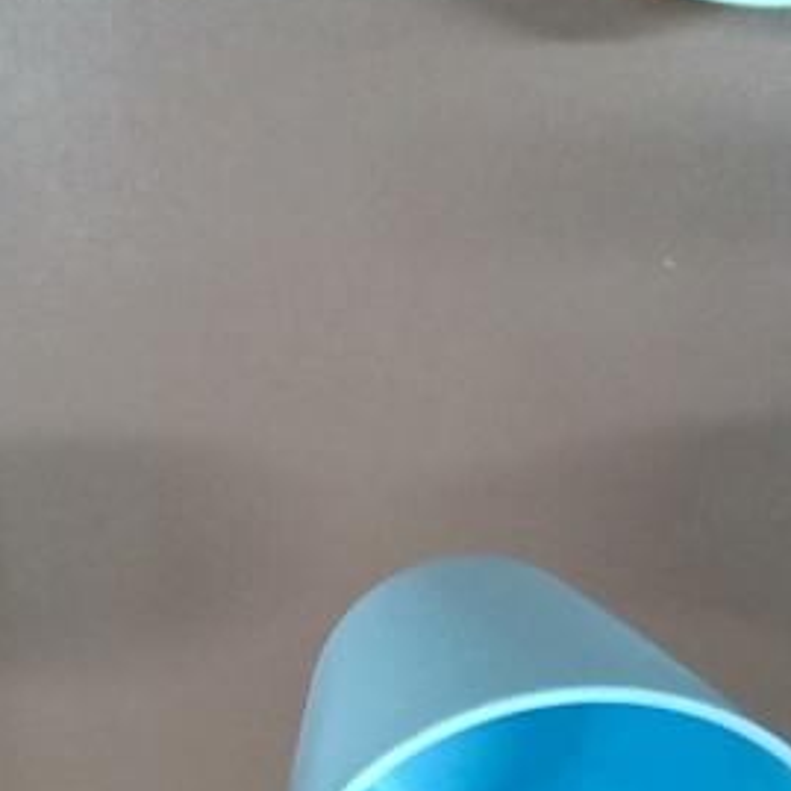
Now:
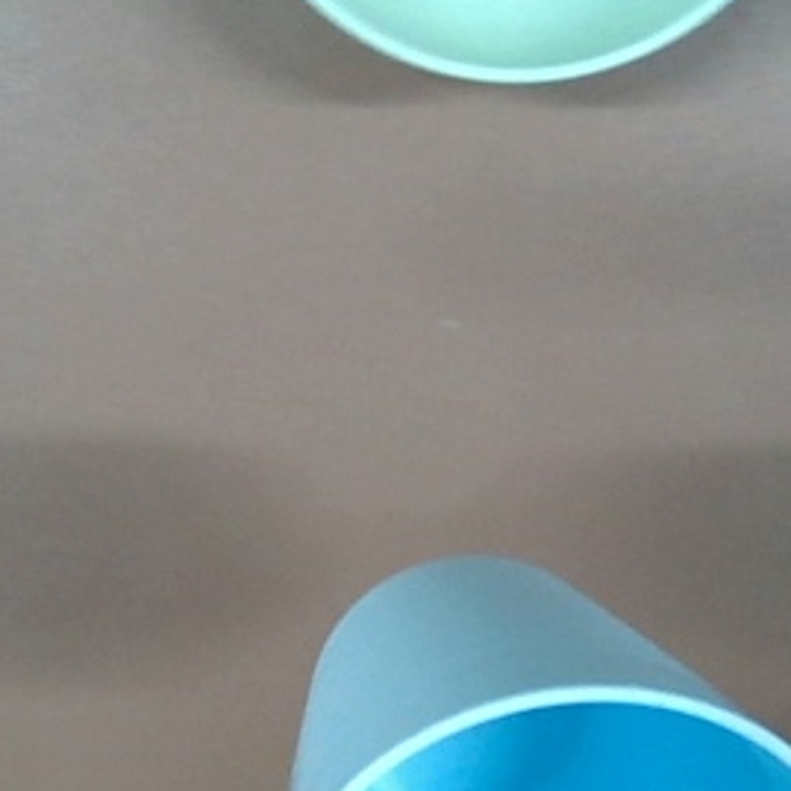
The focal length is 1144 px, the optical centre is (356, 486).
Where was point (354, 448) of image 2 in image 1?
[570, 392]
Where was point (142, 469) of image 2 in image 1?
[357, 422]
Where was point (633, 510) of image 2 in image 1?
out of view
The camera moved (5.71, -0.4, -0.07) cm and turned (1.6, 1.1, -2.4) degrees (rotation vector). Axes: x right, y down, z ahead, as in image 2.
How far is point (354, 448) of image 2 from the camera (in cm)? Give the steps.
In image 1: (570, 392)
Lens distortion: small
With the camera's turn undone = (570, 392) rotated by (-1.6, -1.1, 2.4) degrees = (550, 433)
Disparity in x = 550 - 354 = 196 px
Pixels from centre = 550 - 356 = 194 px
Depth = (focal length · move right - pixels from centre · move ahead) / disparity = (1144 · 5.71 - 194 · (-0.07)) / 196 = (6532.24 - (-13.58)) / 196 = 6545.82 / 196 = 33.4 cm
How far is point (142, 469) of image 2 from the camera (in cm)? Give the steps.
In image 1: (357, 422)
Lens distortion: small
With the camera's turn undone = (357, 422) rotated by (-1.6, -1.1, 2.4) degrees = (337, 454)
Disparity in x = 337 - 142 = 195 px
Pixels from centre = 337 - 356 = -19 px
Depth = (focal length · move right - pixels from centre · move ahead) / disparity = (1144 · 5.71 - (-19) · (-0.07)) / 195 = (6532.24 - 1.33) / 195 = 6530.91 / 195 = 33.5 cm
